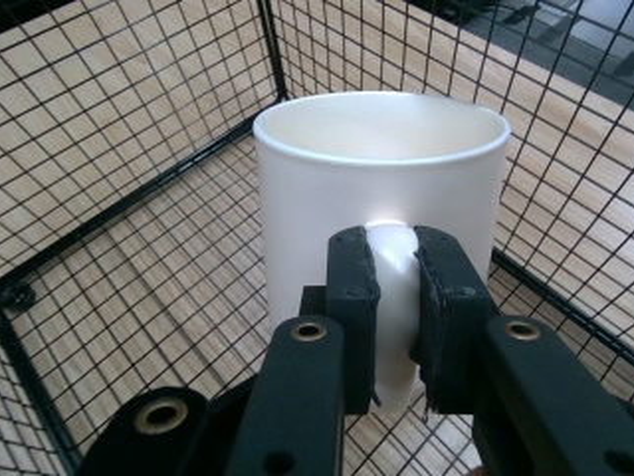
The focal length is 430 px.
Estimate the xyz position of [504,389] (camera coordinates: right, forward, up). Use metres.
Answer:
(0.027, 0.060, -0.022)

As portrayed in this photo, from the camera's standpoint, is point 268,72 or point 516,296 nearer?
point 516,296

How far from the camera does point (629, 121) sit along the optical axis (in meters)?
0.259

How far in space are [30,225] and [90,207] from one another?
0.101 ft

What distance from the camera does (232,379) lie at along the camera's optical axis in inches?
7.79

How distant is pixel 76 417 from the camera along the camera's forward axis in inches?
7.84

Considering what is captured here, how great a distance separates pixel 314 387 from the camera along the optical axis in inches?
2.25

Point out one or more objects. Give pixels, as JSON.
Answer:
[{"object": "white mug", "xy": [381, 187]}, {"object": "basket", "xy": [113, 149]}]

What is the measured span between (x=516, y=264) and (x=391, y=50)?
0.652 ft

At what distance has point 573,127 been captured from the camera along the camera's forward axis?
10.28 inches

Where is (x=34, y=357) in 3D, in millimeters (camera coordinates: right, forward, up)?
(-134, 217, -57)

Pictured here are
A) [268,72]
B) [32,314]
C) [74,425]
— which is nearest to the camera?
[74,425]

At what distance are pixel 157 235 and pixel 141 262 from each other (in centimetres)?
1.8

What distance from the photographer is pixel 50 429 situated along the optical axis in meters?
0.197

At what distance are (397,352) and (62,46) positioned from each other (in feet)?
1.326

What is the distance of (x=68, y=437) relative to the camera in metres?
0.194

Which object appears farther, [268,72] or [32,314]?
[268,72]

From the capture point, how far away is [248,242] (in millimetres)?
239
